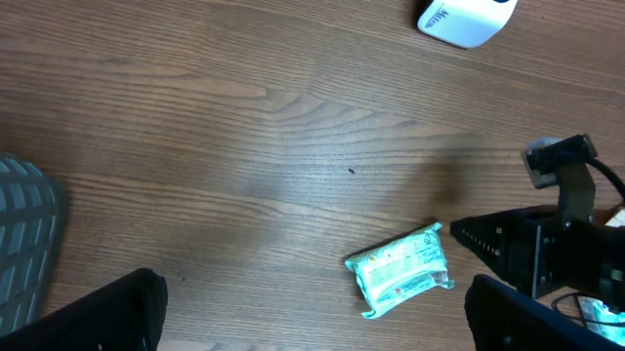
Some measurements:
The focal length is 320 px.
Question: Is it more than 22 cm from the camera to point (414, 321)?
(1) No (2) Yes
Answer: 2

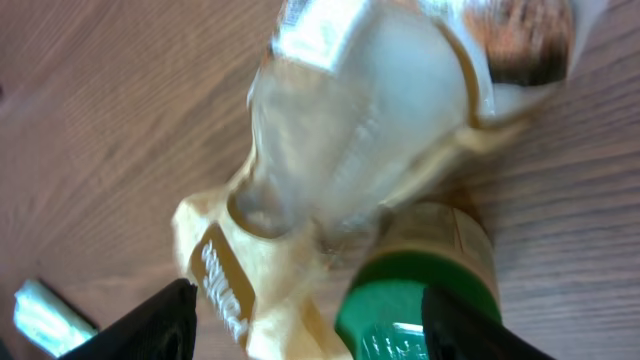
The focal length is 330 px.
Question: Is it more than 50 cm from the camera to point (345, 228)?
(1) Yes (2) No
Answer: 2

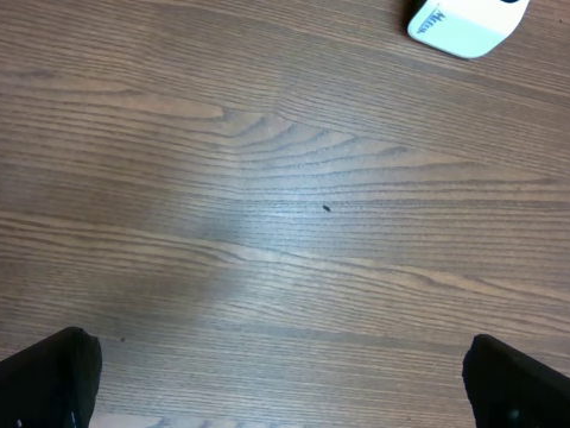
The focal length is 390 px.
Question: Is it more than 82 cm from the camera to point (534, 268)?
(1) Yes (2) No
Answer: 2

